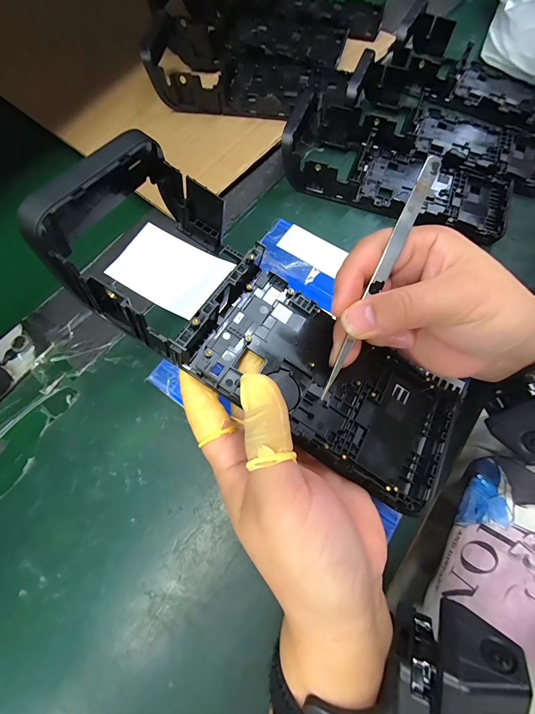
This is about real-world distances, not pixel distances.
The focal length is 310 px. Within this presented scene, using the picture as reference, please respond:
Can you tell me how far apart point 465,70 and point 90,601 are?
628 mm

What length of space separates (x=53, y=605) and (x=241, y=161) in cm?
38.8

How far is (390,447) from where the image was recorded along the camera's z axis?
165mm

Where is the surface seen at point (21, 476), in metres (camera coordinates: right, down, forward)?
(-0.178, 0.086, 0.221)

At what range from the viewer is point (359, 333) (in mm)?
146

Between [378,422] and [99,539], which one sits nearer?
[378,422]

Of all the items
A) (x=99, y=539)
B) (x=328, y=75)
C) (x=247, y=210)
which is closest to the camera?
(x=99, y=539)

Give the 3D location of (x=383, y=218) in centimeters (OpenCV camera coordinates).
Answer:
(11.3, -13.5, 29.9)

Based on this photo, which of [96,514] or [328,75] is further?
[328,75]

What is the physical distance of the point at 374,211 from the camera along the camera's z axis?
29.7 centimetres

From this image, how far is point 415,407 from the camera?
17.7 centimetres

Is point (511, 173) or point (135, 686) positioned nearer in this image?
point (135, 686)

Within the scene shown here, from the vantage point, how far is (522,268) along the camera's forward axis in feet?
0.916

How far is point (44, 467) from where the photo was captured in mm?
223

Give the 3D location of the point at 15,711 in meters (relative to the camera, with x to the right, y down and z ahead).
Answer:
(-0.148, 0.208, 0.180)

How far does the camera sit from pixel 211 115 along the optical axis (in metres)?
0.328

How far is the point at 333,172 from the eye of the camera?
0.280 metres

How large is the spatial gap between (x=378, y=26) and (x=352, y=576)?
1.815 ft

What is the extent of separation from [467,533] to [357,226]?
26.0cm

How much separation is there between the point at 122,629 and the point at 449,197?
43.4cm

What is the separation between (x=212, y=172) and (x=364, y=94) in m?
0.206

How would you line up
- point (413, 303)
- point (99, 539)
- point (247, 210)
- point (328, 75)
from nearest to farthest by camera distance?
point (413, 303) < point (99, 539) < point (247, 210) < point (328, 75)

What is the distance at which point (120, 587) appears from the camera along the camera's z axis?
200mm
